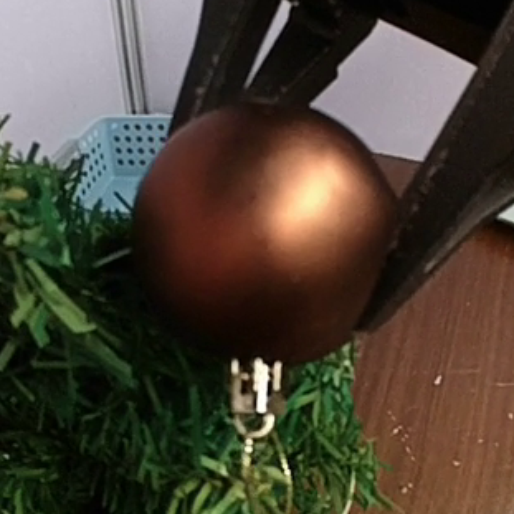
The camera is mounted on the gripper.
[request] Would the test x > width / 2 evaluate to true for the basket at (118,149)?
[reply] no
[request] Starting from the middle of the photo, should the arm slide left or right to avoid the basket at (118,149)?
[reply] right
